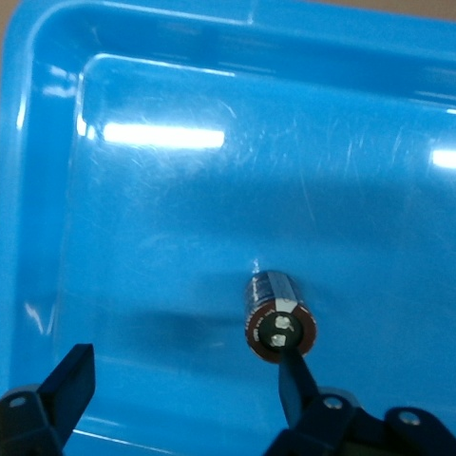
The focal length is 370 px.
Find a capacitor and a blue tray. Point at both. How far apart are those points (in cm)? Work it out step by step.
Capacitor: at (280, 323), depth: about 16.0 cm
Blue tray: at (192, 146), depth: about 18.7 cm
Offset across the image: about 9.2 cm
Depth offset = 18.7 - 16.0 = 2.7 cm
Straight-line distance = sqrt(offset across the image^2 + depth offset^2) = sqrt(9.2^2 + 2.7^2) = 9.6 cm
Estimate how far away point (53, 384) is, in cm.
12.0
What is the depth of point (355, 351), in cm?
19.9
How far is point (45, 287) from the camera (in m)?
0.195
